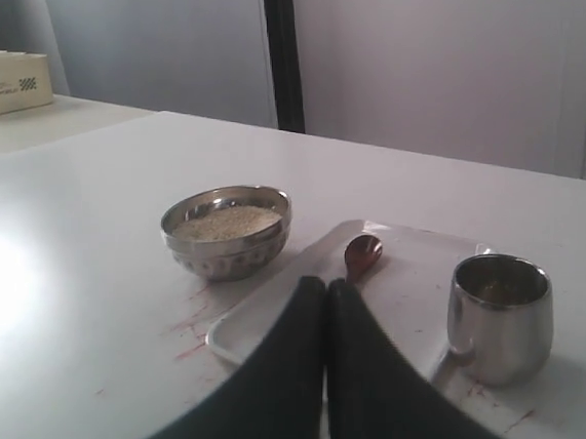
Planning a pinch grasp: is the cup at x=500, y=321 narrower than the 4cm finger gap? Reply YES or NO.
NO
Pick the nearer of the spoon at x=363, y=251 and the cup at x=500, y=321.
The cup
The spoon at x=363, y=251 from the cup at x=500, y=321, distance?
20.9cm
